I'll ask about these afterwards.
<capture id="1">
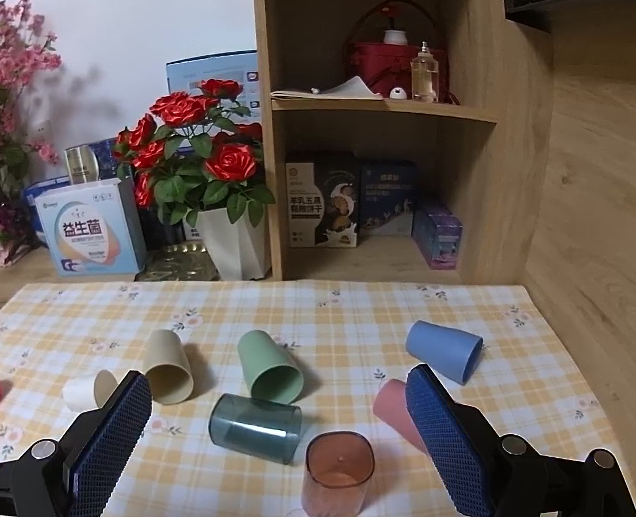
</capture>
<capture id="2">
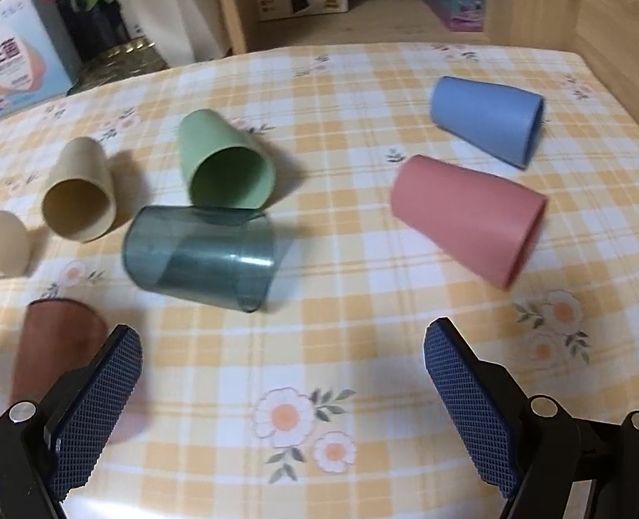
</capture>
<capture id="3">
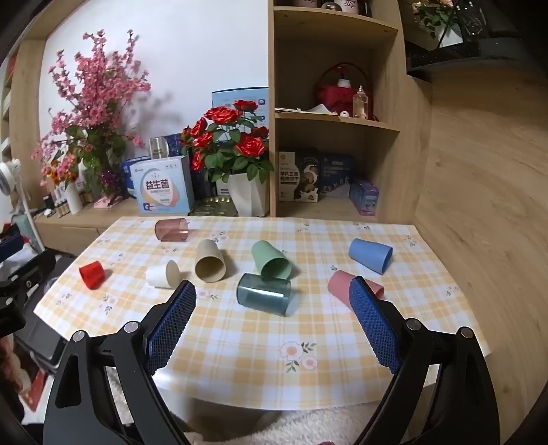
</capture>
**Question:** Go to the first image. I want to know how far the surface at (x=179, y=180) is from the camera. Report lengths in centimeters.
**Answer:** Around 54.6 cm

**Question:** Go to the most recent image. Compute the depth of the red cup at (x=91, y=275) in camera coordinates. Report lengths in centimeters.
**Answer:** Around 40.3 cm

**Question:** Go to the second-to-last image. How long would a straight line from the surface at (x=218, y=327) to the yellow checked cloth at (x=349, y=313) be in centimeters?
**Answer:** Around 9.4 cm

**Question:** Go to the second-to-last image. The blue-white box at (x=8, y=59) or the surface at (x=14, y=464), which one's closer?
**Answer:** The surface at (x=14, y=464)

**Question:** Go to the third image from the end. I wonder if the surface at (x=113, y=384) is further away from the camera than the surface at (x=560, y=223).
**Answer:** No

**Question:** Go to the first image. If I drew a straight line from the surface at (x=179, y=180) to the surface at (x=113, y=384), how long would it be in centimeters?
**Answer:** Around 33.9 cm

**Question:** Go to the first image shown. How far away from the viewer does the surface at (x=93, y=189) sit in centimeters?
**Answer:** Around 70.3 cm

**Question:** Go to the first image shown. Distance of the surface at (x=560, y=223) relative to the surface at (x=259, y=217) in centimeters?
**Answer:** Around 57.4 cm

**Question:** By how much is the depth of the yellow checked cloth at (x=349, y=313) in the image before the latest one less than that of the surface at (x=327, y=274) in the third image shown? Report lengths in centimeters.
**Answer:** 22.4 cm

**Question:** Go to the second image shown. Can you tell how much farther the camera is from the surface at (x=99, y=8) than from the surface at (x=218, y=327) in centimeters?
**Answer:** Around 31.5 cm

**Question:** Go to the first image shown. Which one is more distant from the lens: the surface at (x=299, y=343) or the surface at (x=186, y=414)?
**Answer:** The surface at (x=299, y=343)

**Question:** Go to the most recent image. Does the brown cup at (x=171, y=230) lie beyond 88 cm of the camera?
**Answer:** No

